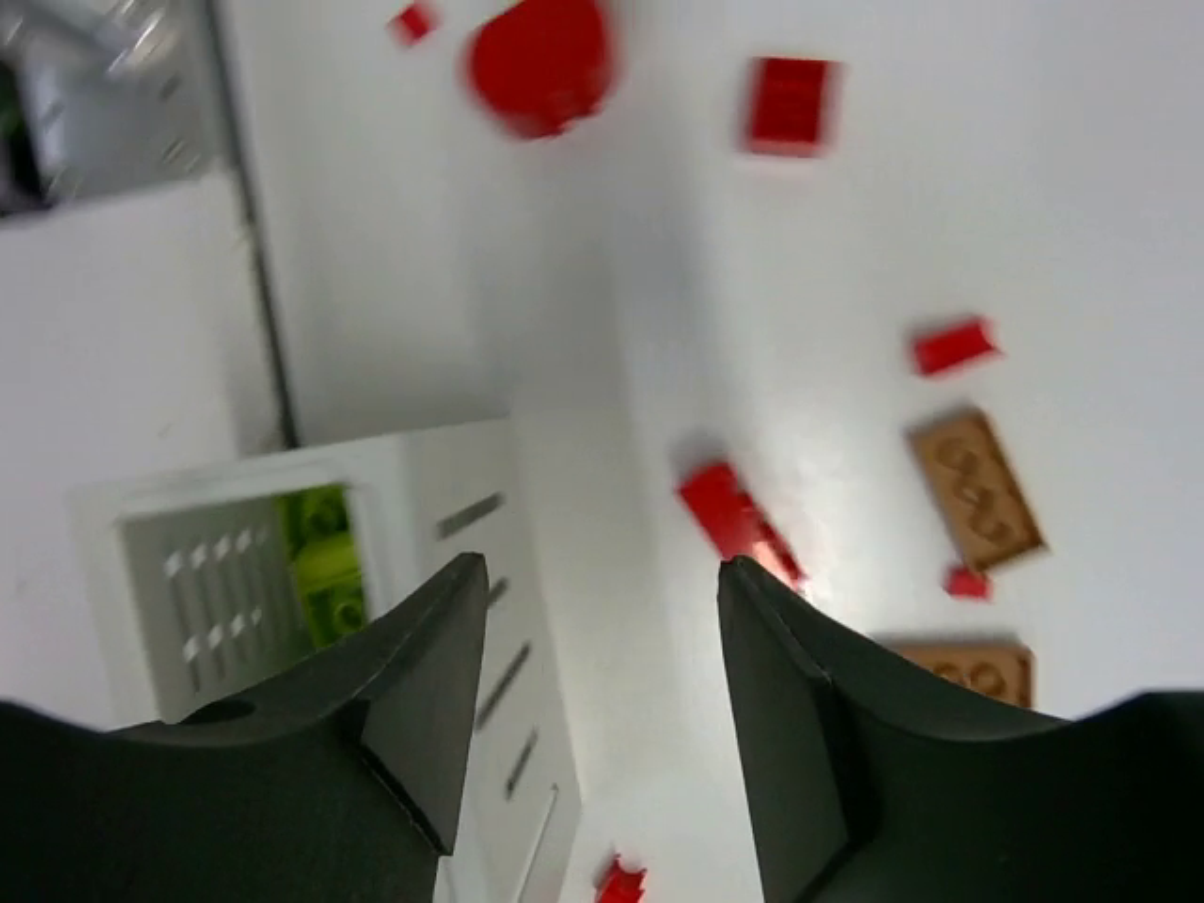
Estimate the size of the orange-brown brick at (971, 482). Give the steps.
Physical size ≈ 6.5 cm
Edges: (941, 416), (1006, 558)
Apparent size = sqrt((1006 - 941)^2 + (558 - 416)^2) = 156 px
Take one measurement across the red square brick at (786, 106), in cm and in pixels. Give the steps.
Physical size ≈ 3.1 cm
Edges: (748, 102), (828, 111)
Apparent size = sqrt((828 - 748)^2 + (111 - 102)^2) = 81 px
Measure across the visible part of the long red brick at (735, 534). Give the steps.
Physical size ≈ 2.3 cm
Edges: (718, 547), (764, 515)
Apparent size = sqrt((764 - 718)^2 + (547 - 515)^2) = 56 px
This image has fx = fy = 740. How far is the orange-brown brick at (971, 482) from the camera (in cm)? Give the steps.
Depth = focal length * physical size / apparent size = 740 * 6.5 / 156 = 30.8 cm
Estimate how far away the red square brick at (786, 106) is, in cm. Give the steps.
Depth = focal length * physical size / apparent size = 740 * 3.1 / 81 = 28.3 cm
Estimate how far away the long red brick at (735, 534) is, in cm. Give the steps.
Depth = focal length * physical size / apparent size = 740 * 2.3 / 56 = 30.4 cm
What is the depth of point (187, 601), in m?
0.243
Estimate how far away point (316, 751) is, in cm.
6.2
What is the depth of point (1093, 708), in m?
0.315
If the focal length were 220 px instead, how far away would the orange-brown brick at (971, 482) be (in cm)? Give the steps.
Depth = focal length * physical size / apparent size = 220 * 6.5 / 156 = 9.2 cm
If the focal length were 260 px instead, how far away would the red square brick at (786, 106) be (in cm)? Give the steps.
Depth = focal length * physical size / apparent size = 260 * 3.1 / 81 = 10.0 cm
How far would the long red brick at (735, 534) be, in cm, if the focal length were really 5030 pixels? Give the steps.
Depth = focal length * physical size / apparent size = 5030 * 2.3 / 56 = 206.6 cm
